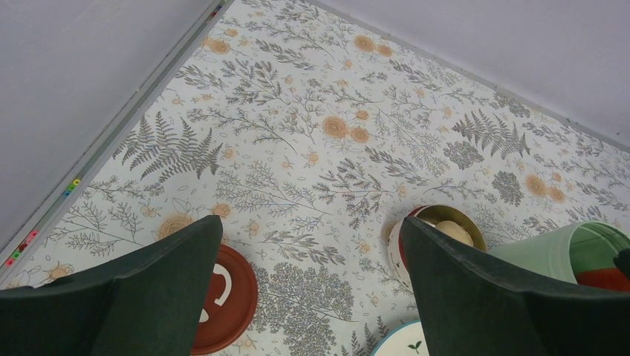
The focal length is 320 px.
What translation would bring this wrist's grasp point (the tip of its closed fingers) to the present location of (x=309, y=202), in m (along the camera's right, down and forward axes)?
(-0.007, 0.010, 0.277)

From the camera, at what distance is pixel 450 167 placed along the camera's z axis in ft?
1.670

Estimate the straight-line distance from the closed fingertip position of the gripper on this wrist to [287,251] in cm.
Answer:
25.5

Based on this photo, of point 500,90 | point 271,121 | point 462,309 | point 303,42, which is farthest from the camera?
point 500,90

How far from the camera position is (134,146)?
402 mm

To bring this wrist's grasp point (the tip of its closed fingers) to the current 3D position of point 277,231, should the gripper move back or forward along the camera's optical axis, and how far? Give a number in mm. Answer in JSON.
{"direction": "forward", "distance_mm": 251}

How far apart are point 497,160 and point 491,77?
0.652 feet

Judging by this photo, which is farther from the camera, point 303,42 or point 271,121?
point 303,42

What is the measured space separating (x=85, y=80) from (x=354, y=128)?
356mm

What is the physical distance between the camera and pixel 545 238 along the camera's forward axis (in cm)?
33.8

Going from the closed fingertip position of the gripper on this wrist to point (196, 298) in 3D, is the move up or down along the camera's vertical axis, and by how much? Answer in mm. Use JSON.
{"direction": "down", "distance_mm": 26}

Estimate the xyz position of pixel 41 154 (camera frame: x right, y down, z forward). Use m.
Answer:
(-0.313, -0.031, 0.359)

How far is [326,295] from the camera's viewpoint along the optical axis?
0.382m

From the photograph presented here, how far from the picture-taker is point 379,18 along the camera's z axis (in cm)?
60.9

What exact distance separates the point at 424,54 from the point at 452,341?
24.25 inches

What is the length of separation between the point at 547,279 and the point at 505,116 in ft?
2.005

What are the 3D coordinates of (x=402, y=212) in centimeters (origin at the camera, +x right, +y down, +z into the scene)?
(12.2, 4.4, 45.4)

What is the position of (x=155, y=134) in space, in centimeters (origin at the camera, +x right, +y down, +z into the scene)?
(-21.1, -6.1, 41.6)

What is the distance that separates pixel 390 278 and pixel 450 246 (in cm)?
32.8

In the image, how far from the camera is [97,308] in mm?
65

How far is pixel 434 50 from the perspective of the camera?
24.85 inches

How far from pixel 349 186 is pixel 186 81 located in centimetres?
28.0

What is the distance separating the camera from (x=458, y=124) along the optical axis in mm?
553

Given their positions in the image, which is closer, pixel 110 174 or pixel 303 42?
pixel 110 174

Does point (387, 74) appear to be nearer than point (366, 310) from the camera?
No

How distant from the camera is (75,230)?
13.69 inches

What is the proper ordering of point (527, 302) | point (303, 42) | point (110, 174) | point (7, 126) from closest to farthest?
1. point (527, 302)
2. point (7, 126)
3. point (110, 174)
4. point (303, 42)
